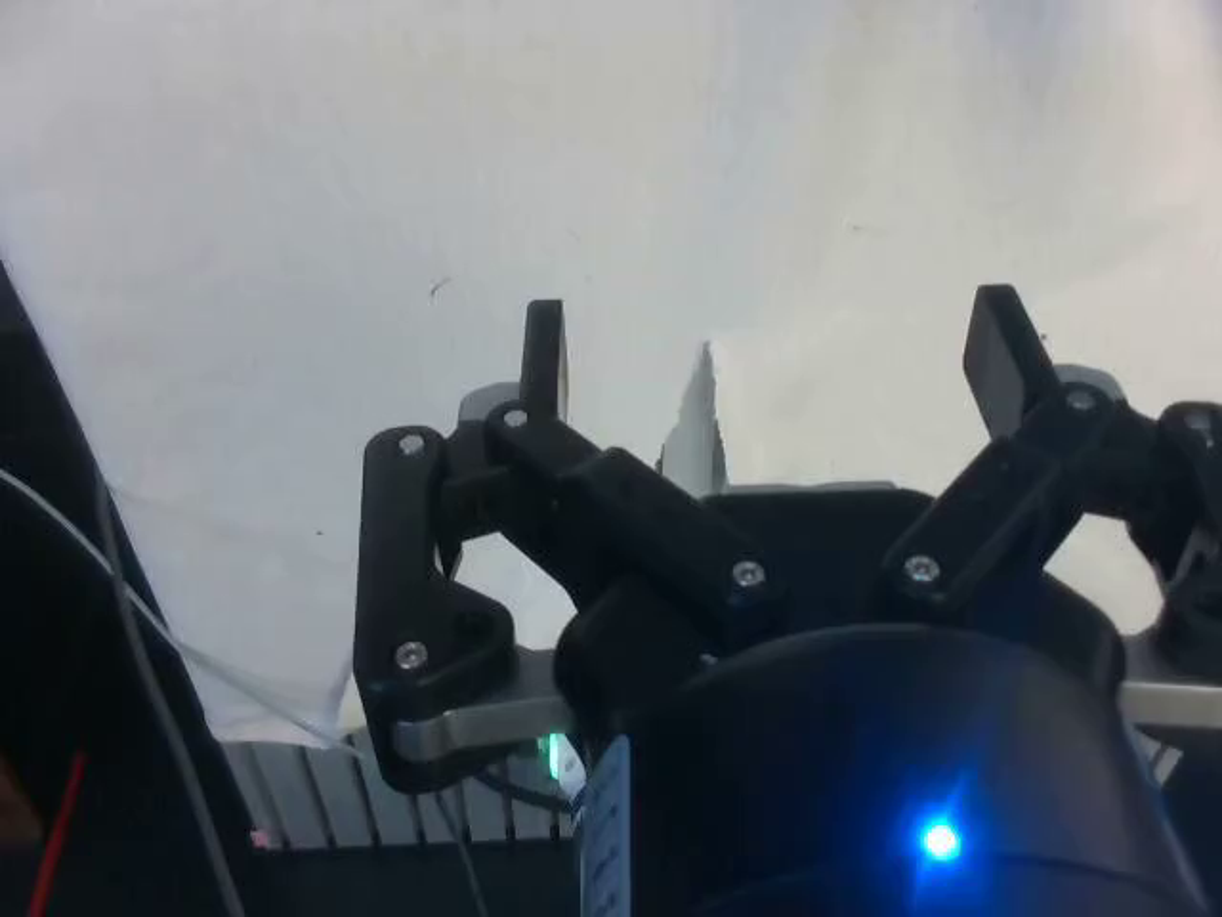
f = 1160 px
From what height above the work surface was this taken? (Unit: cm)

52.1 cm

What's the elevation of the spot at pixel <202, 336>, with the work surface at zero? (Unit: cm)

0.0 cm

